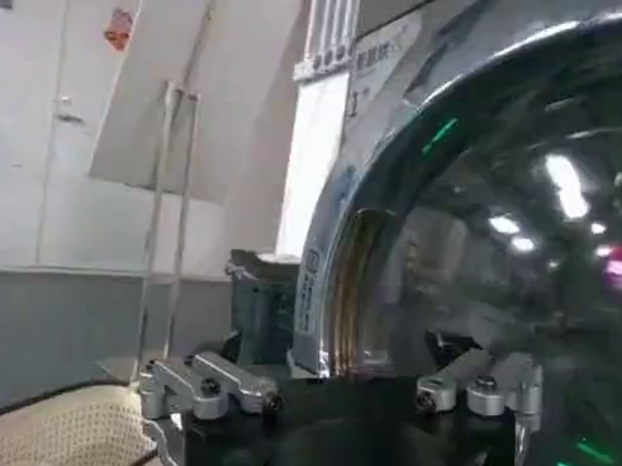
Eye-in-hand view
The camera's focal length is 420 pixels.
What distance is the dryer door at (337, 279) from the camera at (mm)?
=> About 514 mm.
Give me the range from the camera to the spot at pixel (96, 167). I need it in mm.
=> Roughly 1366 mm.
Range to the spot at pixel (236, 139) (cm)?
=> About 168.8 cm from the camera.
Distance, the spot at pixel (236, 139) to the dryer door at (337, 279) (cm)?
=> They're about 129.2 cm apart.
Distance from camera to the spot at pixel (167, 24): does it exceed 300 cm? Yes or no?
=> no
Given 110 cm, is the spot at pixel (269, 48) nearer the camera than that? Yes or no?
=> no
